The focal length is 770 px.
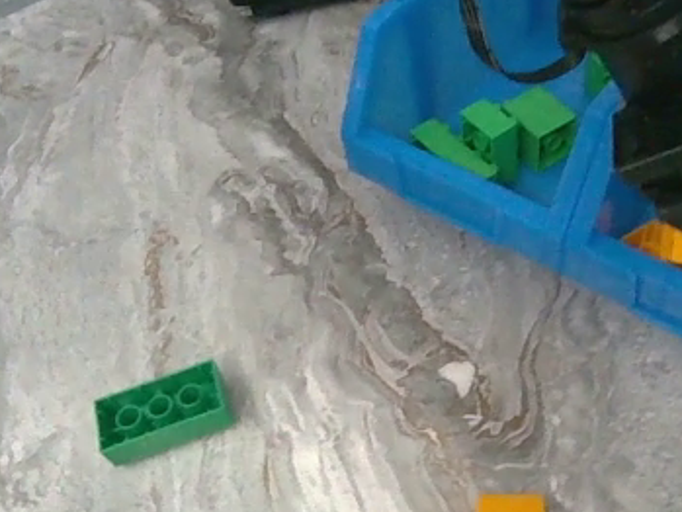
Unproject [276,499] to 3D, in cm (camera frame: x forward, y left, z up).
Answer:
(38.8, 3.1, -12.2)

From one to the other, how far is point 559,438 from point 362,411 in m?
0.105

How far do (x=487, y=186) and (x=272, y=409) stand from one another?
168mm

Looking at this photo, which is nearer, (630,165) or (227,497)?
(630,165)

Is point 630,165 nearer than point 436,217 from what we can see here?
Yes

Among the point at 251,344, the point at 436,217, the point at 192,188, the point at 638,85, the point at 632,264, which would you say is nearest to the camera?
the point at 638,85

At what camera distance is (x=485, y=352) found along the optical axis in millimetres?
416

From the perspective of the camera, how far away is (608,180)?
36.3 cm

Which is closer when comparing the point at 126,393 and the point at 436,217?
the point at 126,393

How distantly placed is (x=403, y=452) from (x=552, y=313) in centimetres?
11.6

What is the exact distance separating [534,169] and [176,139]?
255 millimetres

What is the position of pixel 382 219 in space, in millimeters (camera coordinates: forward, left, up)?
(488, -27, 23)

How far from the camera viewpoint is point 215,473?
0.402m

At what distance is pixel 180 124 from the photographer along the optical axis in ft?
1.893

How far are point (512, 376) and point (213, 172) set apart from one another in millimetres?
254

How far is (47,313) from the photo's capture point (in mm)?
488

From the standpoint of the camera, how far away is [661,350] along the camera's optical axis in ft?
1.298

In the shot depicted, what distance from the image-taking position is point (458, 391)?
405 millimetres

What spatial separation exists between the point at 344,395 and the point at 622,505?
155 millimetres

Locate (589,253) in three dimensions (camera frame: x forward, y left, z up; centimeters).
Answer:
(37.9, -12.7, 0.2)

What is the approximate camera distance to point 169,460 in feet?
1.351

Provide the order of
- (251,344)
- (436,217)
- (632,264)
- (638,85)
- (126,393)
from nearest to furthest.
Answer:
(638,85)
(632,264)
(126,393)
(251,344)
(436,217)

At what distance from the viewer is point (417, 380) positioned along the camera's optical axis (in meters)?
0.414
